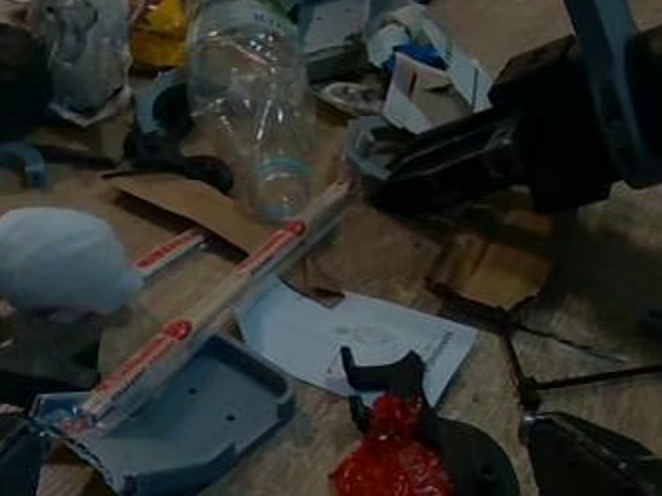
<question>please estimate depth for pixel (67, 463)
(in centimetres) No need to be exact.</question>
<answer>That's 25 cm.</answer>
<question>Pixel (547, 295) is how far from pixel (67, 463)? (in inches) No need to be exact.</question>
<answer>I get 8 in.</answer>
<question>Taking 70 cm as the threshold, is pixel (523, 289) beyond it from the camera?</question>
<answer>No</answer>
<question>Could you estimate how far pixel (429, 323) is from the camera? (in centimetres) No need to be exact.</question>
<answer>The camera is 31 cm from pixel (429, 323).</answer>
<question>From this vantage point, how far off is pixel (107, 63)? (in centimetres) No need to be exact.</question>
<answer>I'd say 42 cm.</answer>
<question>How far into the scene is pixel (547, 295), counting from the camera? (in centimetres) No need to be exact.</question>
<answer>Looks like 33 cm.</answer>
